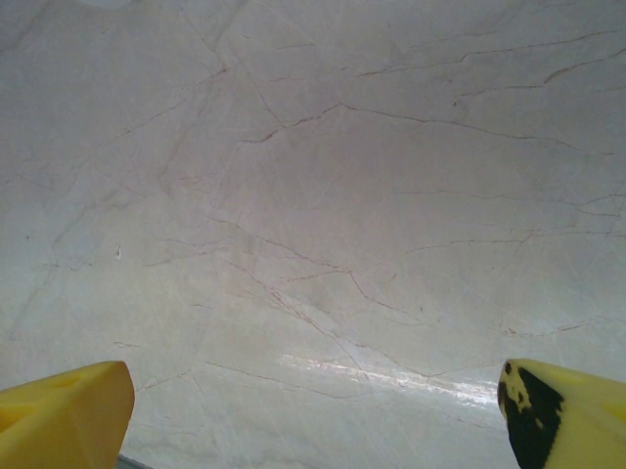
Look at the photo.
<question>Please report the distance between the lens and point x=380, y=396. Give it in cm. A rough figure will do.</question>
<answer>About 20 cm.</answer>
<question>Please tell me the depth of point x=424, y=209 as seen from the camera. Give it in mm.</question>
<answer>About 179 mm.</answer>
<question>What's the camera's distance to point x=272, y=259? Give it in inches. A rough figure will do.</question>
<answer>About 9 in.</answer>
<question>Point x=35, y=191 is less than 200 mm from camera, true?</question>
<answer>No.</answer>
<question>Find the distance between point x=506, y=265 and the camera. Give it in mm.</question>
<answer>About 164 mm.</answer>
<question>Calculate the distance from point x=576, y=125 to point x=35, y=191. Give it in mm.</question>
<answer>About 405 mm.</answer>
